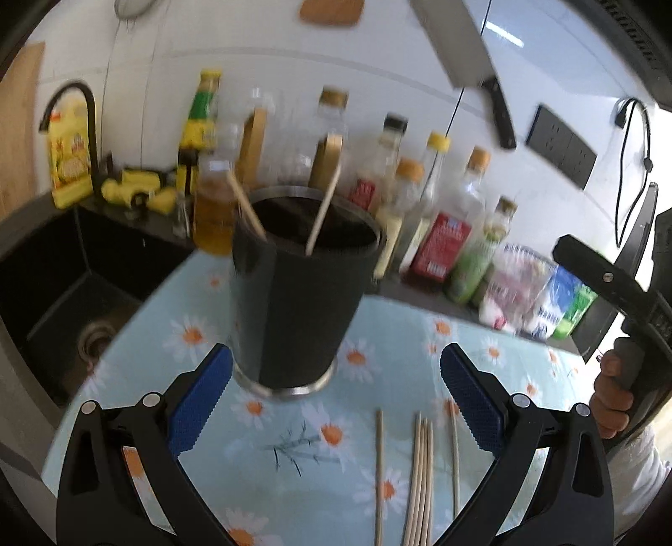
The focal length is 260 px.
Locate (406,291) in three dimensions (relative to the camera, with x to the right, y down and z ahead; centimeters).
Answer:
(11.9, 3.0, 42.1)

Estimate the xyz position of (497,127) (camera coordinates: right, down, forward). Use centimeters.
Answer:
(25.3, -22.8, 29.7)

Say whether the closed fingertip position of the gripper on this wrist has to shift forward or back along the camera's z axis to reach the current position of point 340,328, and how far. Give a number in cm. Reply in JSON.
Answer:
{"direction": "forward", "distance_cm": 6.9}

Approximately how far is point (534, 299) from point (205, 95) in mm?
654

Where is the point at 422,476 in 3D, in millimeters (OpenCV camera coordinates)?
(84, 195, 182)

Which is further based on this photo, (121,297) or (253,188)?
(121,297)

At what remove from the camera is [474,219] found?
348 millimetres

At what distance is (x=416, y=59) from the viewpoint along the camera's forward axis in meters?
0.27

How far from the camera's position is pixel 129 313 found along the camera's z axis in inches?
16.27

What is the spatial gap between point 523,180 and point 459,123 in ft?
0.51

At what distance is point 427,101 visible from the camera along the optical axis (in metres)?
0.31

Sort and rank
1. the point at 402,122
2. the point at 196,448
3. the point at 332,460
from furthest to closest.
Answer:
1. the point at 402,122
2. the point at 332,460
3. the point at 196,448

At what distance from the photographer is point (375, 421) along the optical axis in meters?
0.23

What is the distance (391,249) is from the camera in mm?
338

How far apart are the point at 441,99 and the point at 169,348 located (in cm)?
48.6

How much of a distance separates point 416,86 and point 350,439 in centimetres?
45.8

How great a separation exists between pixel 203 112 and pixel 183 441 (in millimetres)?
426

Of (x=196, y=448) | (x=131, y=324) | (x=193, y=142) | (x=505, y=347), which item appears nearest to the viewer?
(x=196, y=448)

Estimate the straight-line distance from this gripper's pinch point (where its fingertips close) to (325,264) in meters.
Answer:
0.04

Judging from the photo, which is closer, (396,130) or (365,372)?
(365,372)

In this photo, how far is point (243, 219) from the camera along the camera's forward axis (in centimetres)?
14.8

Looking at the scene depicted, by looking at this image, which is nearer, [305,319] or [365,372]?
[305,319]

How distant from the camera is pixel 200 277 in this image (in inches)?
12.33

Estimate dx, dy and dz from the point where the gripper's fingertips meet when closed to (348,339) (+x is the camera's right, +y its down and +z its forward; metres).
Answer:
(0.016, 0.045, 0.175)

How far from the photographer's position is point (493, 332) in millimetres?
388

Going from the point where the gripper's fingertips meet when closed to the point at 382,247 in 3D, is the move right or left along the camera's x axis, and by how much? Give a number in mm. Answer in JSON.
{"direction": "right", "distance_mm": 32}

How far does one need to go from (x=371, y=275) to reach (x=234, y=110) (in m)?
0.39
